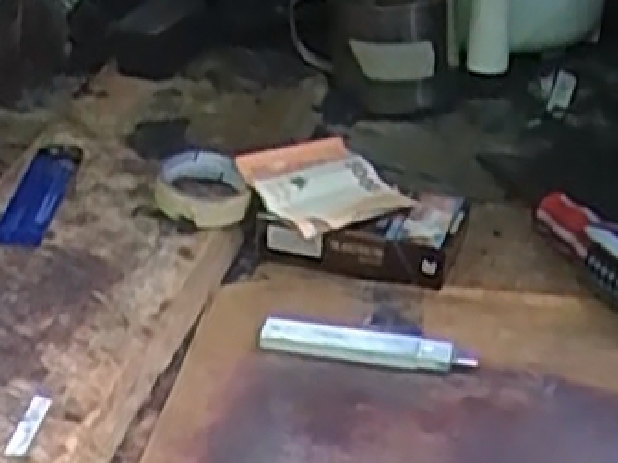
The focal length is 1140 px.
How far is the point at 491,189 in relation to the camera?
24.57 inches

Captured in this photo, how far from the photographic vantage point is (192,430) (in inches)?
17.92

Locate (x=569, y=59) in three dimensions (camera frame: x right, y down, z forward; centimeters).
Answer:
(17.0, -11.2, 73.4)

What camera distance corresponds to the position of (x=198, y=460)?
1.447ft

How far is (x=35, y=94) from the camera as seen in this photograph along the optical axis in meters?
0.711

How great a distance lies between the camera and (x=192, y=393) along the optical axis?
472 mm

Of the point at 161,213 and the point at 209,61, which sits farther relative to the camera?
the point at 209,61

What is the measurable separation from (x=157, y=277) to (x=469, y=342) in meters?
0.144

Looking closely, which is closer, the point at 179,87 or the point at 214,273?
the point at 214,273

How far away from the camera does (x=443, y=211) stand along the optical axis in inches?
21.57

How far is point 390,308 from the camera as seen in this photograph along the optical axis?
52.2 centimetres

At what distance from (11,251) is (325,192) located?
15.1 centimetres

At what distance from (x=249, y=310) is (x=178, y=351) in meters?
0.039

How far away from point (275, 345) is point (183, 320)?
4.3cm

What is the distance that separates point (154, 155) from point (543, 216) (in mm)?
204

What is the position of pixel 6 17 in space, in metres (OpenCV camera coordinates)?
(-0.181, -0.128, 0.686)

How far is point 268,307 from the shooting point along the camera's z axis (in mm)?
526

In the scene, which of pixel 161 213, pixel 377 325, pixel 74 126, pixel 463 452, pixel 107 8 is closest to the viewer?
pixel 463 452

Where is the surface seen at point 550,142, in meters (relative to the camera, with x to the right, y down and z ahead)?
(0.145, -0.053, 0.678)

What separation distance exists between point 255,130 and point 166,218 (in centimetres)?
9.5

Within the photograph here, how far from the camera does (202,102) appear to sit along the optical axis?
0.671m

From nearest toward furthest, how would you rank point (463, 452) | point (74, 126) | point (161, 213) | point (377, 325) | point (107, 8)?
point (463, 452), point (377, 325), point (161, 213), point (74, 126), point (107, 8)

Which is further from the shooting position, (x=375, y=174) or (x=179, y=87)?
(x=179, y=87)
